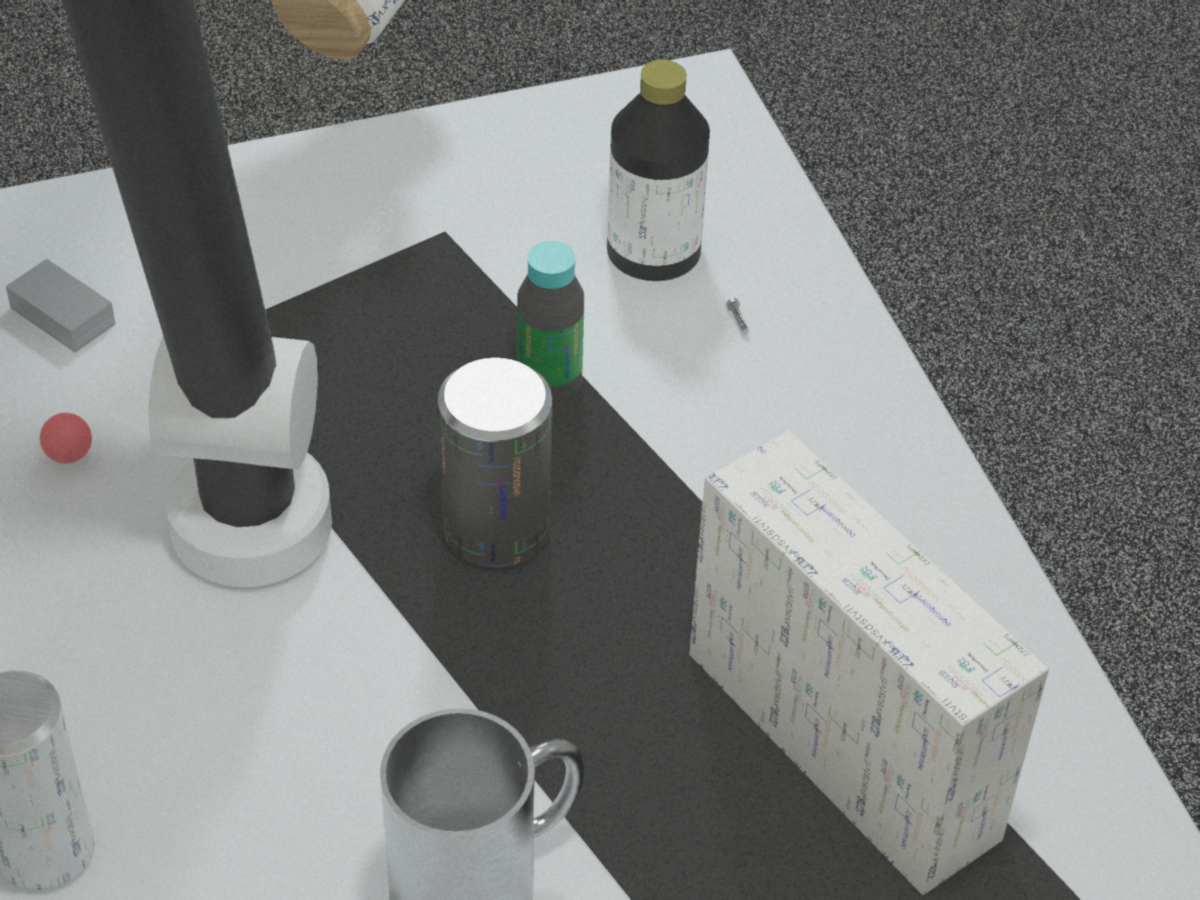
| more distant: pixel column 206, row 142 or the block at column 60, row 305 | the block at column 60, row 305 |
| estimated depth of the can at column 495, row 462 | 1.3 meters |
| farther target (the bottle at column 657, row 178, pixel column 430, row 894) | the bottle at column 657, row 178 |
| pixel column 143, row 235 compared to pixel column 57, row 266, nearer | pixel column 143, row 235 |
